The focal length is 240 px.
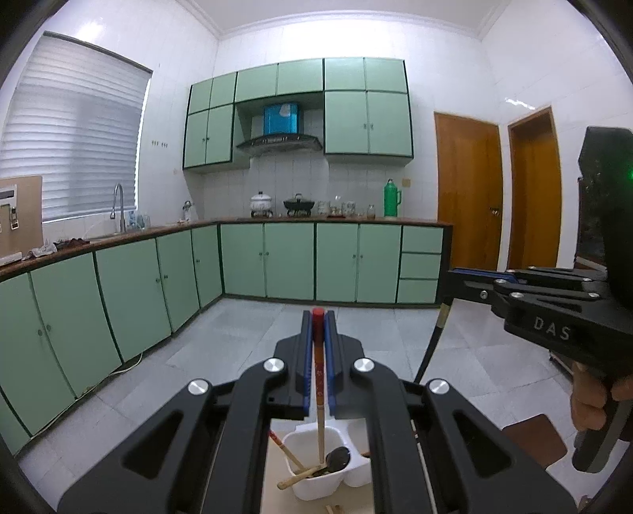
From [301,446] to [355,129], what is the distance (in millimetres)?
2201

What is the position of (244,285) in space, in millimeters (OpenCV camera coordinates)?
(-725, 249, 2309)

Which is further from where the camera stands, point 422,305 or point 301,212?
point 301,212

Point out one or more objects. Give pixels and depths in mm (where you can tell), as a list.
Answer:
- green thermos (392,197): 1975 mm
- black chopstick (433,340)
- faucet (122,221): 1405 mm
- dark spoon (338,458): 209 mm
- red-and-cream chopstick (319,380)
- white utensil holder (313,486)

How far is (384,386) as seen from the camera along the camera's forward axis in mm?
69

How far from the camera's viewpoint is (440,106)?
211.9 centimetres

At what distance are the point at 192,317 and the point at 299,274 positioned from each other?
103.8cm

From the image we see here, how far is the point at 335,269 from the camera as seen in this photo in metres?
2.12

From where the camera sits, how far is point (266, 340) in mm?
1607

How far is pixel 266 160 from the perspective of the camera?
8.355 feet

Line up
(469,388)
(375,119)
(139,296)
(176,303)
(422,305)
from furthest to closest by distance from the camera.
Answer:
(422,305), (375,119), (176,303), (139,296), (469,388)

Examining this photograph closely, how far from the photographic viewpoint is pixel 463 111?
2.08m

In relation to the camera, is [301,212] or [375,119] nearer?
[375,119]

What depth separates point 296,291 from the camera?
2.23 m

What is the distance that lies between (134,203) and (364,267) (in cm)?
212.2

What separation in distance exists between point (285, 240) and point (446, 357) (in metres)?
1.59

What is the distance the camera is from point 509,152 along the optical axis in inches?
78.84

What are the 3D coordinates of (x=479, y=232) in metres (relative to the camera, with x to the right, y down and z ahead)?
(1.863, -0.323, 2.362)
